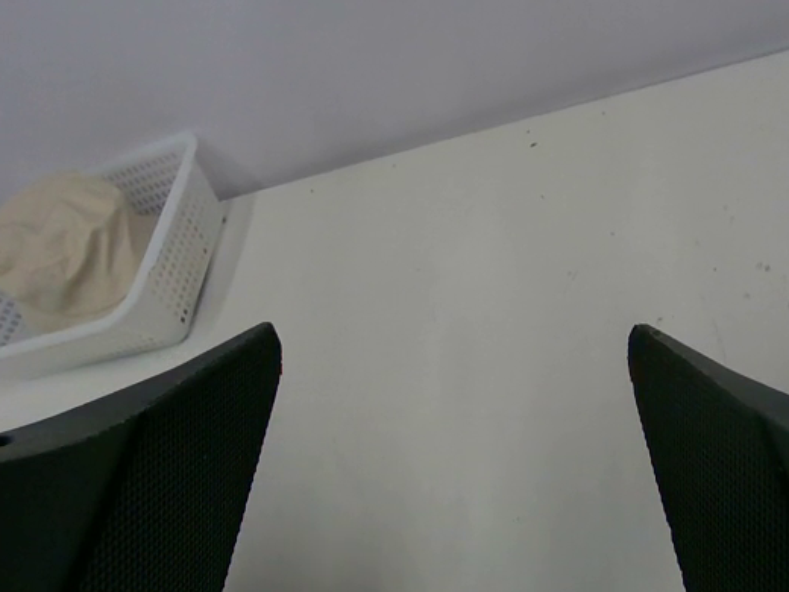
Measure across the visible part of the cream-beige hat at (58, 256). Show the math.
Physical size ≈ 14.9 cm
Opposite edges: (11, 297), (125, 199)
Apparent size = √((125 − 11)² + (297 − 199)²) = 150 px
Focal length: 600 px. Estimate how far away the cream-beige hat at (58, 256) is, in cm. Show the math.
Depth = focal length × physical size / apparent size = 600 × 14.9 / 150 = 59.6 cm
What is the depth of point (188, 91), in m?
0.646
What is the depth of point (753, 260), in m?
0.442
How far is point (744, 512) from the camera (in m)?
0.089
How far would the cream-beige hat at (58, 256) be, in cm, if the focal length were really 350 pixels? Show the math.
Depth = focal length × physical size / apparent size = 350 × 14.9 / 150 = 34.8 cm
